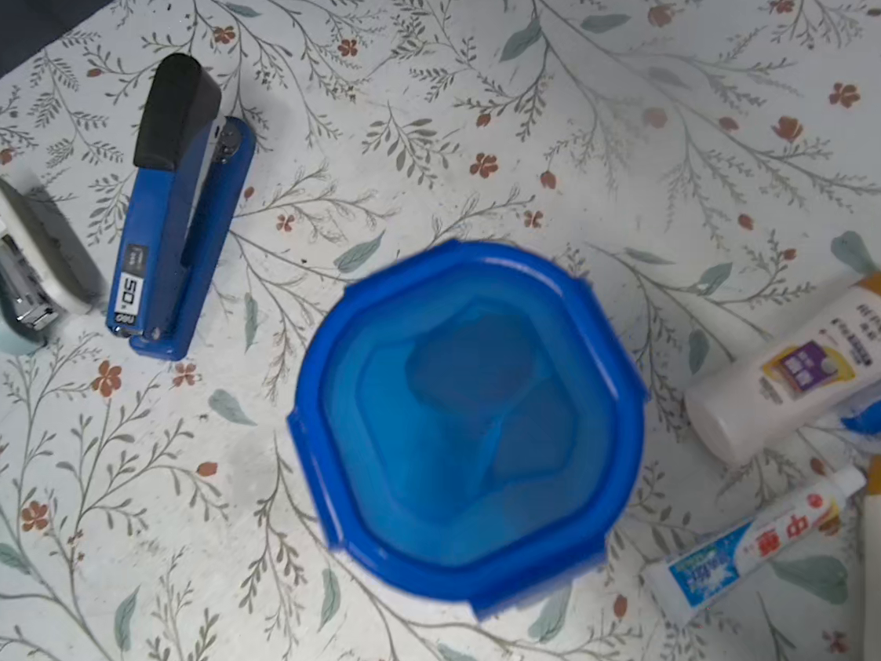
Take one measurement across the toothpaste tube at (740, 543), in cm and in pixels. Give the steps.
Actual size ≈ 10.5 cm
Endpoints: (657, 602), (848, 467)
Apparent size = √((848 − 657)² + (602 − 467)²) = 234 px
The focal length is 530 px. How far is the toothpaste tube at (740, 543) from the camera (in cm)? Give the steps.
Distance from the camera = focal length × actual size ÷ apparent size = 530 × 10.5 ÷ 234 = 23.8 cm
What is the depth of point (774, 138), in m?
0.306
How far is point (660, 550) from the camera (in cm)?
25.4
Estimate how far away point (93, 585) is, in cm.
27.2
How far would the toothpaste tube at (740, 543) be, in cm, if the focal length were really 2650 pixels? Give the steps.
Distance from the camera = focal length × actual size ÷ apparent size = 2650 × 10.5 ÷ 234 = 118.9 cm
